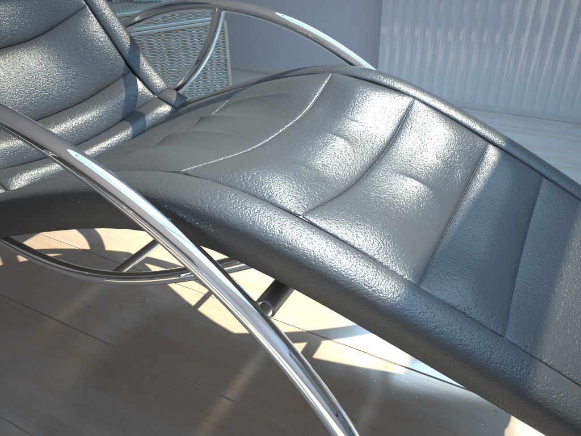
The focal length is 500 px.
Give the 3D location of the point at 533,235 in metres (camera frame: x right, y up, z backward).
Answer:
(0.42, -0.03, -0.88)

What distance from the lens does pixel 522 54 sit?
7.32ft

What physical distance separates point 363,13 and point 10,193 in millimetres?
2151

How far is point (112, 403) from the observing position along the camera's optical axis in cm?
106

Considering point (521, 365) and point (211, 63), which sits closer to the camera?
point (521, 365)

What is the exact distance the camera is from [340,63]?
2797 millimetres

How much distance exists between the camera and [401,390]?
1.06 metres

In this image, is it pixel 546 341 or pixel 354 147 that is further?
pixel 354 147

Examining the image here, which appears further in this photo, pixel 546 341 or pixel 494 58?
pixel 494 58

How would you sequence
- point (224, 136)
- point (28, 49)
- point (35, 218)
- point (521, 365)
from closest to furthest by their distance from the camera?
1. point (521, 365)
2. point (35, 218)
3. point (224, 136)
4. point (28, 49)

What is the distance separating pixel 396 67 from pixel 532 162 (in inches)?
64.2

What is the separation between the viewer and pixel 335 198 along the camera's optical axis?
0.78 m

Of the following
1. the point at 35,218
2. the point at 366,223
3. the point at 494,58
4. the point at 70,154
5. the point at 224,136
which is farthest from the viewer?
the point at 494,58

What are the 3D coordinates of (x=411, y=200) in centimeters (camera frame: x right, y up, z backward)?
(20, 3, -83)

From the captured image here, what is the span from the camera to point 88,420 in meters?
1.02

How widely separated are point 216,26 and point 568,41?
5.23 feet

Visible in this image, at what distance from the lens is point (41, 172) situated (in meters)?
1.12

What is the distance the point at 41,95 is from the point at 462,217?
1.03m

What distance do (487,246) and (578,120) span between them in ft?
5.96

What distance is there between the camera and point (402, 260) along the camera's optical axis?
27.2 inches

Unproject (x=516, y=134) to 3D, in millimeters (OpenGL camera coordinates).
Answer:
(978, 359, -2176)

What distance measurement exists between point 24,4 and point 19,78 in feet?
0.72

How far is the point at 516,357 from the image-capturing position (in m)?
0.62
